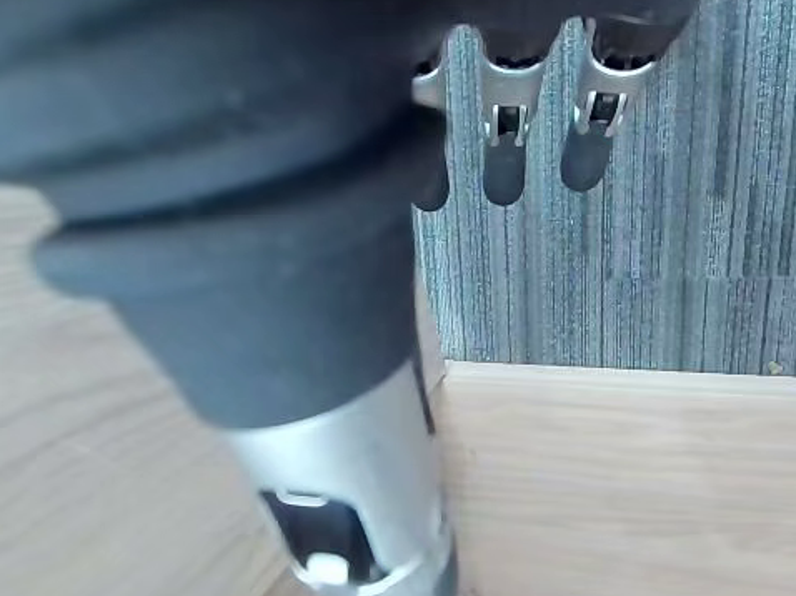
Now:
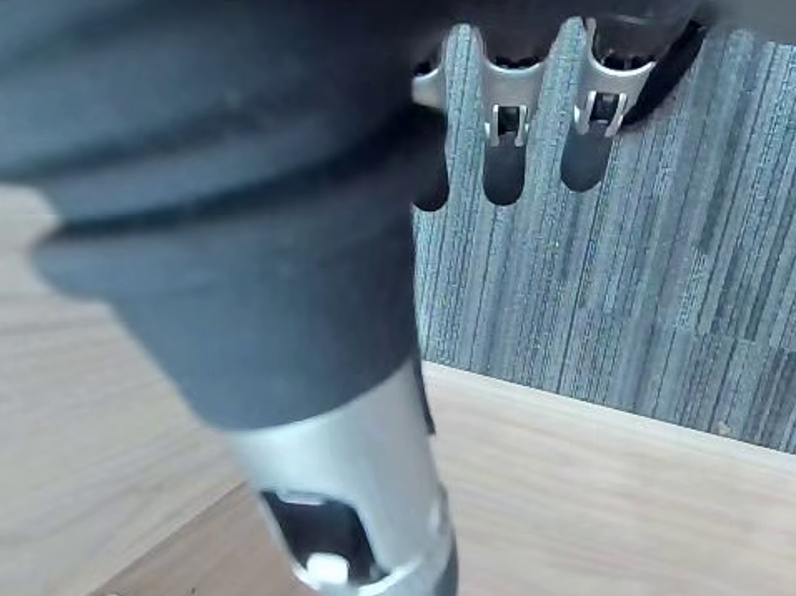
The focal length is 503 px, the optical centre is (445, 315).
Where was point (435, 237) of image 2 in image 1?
[451, 240]
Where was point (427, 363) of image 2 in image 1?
[462, 363]
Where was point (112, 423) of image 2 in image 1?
[207, 481]
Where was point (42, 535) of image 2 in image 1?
out of view
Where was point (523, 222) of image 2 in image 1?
[534, 207]
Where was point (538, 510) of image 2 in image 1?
[608, 483]
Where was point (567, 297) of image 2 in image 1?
[592, 271]
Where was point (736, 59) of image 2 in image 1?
[713, 1]
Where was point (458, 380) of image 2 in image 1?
[503, 374]
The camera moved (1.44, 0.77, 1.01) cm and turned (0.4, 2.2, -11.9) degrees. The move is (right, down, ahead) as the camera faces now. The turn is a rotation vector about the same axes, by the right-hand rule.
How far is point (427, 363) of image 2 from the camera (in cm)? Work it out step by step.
Match in image 1: (462, 363)
Lens distortion: small
Corrected for the turn = (462, 363) rotated by (-0.4, -2.2, 11.9) degrees = (432, 367)
Disparity in x = 432 - 427 = 5 px, too small to triangulate
Depth by eye ≈ 64.8 cm
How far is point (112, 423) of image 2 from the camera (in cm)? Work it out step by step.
Match in image 1: (207, 481)
Lens distortion: small
Corrected for the turn = (207, 481) rotated by (-0.4, -2.2, 11.9) degrees = (152, 432)
Disparity in x = 152 - 112 = 40 px
Pixels from centre = 152 - 445 = -293 px
Depth = (focal length · move right - pixels from centre · move ahead) / disparity = (503 · 1.44 - (-293) · 1.01) / 40 = (724.32 - (-295.93)) / 40 = 1020.25 / 40 = 25.5 cm
